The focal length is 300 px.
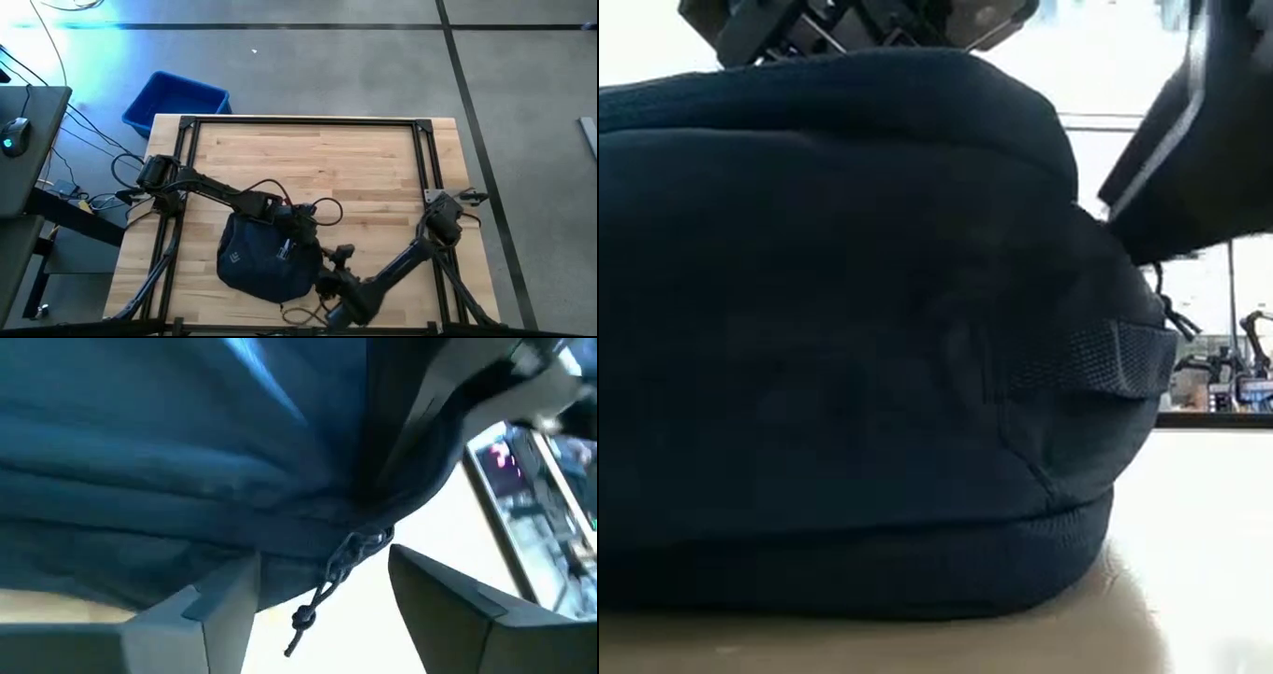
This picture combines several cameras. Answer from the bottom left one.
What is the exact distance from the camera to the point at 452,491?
477mm

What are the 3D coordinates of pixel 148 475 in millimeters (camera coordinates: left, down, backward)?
(54, -12, -109)

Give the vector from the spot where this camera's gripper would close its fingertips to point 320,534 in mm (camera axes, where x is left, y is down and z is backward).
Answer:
(2, -8, -13)

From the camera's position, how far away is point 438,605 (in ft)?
0.247

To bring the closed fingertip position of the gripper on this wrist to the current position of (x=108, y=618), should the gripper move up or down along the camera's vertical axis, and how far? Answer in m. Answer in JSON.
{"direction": "down", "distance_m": 0.031}

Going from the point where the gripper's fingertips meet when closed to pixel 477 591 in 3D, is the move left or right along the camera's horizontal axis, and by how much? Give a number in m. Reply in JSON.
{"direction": "right", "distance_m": 0.030}

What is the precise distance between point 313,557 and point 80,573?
0.291 ft

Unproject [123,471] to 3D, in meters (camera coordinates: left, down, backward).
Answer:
(0.062, -0.013, -0.107)

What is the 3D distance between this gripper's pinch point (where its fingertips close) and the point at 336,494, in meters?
0.030

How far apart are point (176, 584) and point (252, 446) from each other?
0.062 meters

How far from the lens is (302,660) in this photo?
0.622 feet

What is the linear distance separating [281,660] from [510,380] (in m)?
0.178

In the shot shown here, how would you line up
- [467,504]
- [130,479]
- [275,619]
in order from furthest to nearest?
[467,504], [275,619], [130,479]

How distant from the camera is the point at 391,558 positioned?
0.106 m

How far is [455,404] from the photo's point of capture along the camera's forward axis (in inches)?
4.49

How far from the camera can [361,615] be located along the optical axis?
0.239 m

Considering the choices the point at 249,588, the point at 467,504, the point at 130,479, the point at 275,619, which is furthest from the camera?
the point at 467,504

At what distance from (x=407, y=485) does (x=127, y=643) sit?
0.107 m

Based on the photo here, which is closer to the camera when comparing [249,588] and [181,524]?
[249,588]

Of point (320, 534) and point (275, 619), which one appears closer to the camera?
point (320, 534)

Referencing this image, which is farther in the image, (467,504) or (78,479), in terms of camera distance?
(467,504)

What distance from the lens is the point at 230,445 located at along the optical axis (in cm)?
11.7

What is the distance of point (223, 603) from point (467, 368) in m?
0.101

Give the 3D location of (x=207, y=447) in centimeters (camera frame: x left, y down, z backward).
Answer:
(3.5, -2.3, -11.6)

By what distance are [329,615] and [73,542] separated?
16.4cm

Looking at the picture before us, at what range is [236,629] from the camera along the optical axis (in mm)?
78

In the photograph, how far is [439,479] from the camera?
10.9 centimetres
